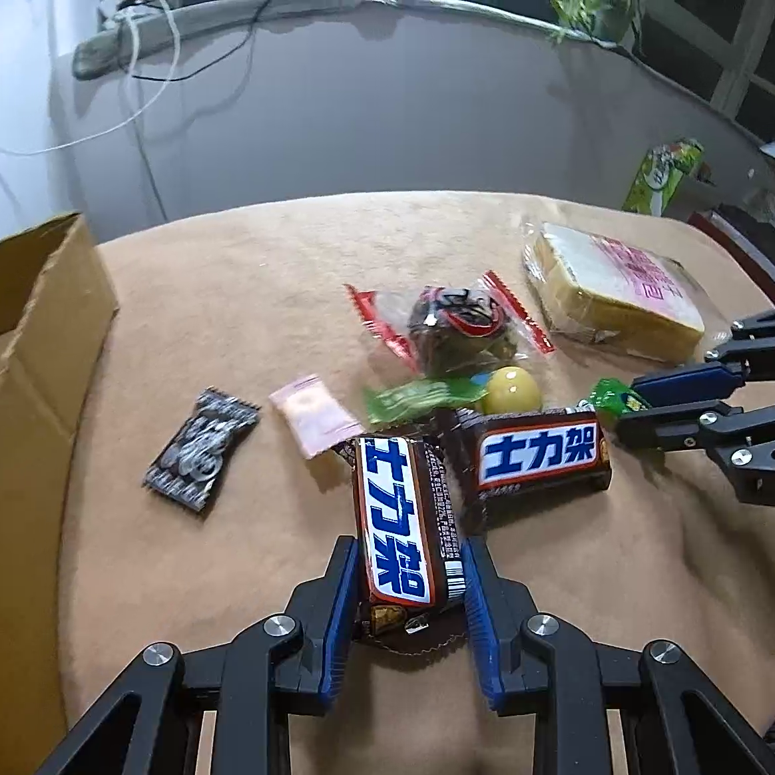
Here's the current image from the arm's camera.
<question>In this image, is the pink sachet narrower than 10 millimetres? Write 1 for yes and 0 for no.</question>
<answer>0</answer>
<question>how far between the pink sachet at (320, 422) and the small green candy packet at (417, 398)</question>
<answer>roughly 39 millimetres</answer>
